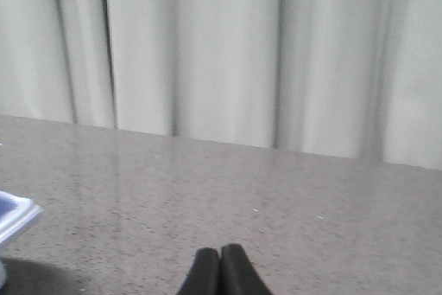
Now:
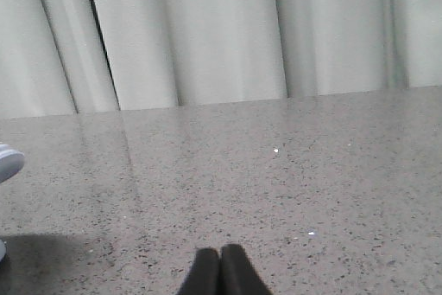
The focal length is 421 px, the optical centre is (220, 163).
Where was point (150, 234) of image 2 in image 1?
[135, 282]
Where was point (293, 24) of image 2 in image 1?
[291, 85]
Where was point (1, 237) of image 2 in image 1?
[1, 259]
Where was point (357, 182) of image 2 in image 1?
[320, 260]
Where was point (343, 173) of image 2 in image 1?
[309, 247]
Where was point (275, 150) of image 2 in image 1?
[255, 210]
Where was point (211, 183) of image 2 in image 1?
[194, 235]
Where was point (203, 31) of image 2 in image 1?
[208, 73]
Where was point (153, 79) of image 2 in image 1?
[153, 107]
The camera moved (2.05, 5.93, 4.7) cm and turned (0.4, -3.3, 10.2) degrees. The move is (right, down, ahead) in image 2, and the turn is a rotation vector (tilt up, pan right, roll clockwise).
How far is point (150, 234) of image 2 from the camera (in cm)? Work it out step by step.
In image 1: (135, 282)
Lens distortion: small
Corrected for the turn = (135, 282) rotated by (-0.4, 3.3, -10.2) degrees = (182, 295)
Disparity in y = 295 - 234 = 61 px
Pixels from centre = 295 - 163 = 132 px
Depth = (focal length * move down - pixels from centre * move ahead) / disparity = (421 * 5.93 - 132 * 4.7) / 61 = (2496.53 - 620.4) / 61 = 1876.13 / 61 = 30.8 cm
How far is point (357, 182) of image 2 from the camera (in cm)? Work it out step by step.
In image 1: (320, 260)
Lens distortion: small
Corrected for the turn = (320, 260) rotated by (-0.4, 3.3, -10.2) degrees = (362, 243)
Disparity in y = 243 - 182 = 61 px
Pixels from centre = 243 - 163 = 80 px
Depth = (focal length * move down - pixels from centre * move ahead) / disparity = (421 * 5.93 - 80 * 4.7) / 61 = (2496.53 - 376) / 61 = 2120.53 / 61 = 34.8 cm
